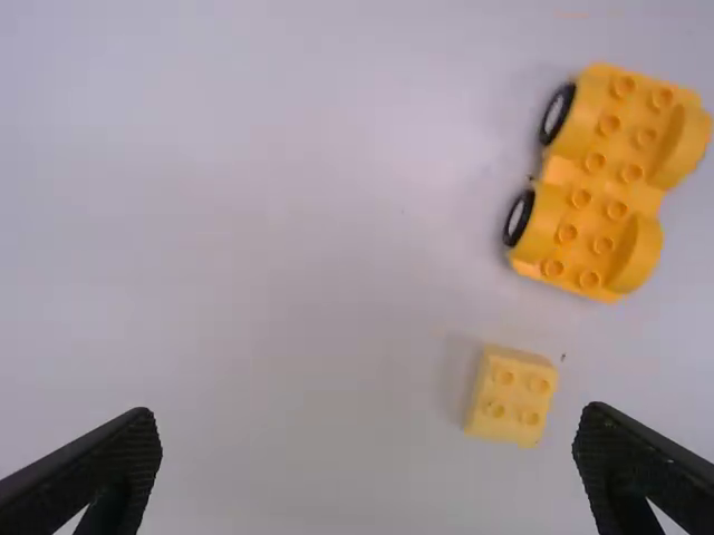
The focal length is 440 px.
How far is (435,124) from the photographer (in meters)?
0.209

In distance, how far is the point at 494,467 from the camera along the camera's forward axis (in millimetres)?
230

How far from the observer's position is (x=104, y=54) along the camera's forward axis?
0.717 ft

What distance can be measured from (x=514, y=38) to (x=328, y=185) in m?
0.111

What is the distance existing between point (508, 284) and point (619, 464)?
0.142 meters

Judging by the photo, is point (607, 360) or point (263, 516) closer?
point (607, 360)

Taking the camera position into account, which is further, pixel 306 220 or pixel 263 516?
pixel 263 516

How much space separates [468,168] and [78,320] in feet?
0.736

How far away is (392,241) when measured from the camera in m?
0.218

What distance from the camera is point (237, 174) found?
0.221m

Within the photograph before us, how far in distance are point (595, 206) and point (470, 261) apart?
6.0 centimetres

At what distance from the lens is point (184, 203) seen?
225mm

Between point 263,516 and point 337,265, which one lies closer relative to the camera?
point 337,265

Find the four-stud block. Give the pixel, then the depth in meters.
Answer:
[512, 396], 0.202 meters

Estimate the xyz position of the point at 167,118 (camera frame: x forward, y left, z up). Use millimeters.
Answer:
(220, 101, 78)

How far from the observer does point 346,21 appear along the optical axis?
0.206 metres

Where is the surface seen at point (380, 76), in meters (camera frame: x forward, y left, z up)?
(0.208, -0.007, 0.094)

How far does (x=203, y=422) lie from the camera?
0.790ft
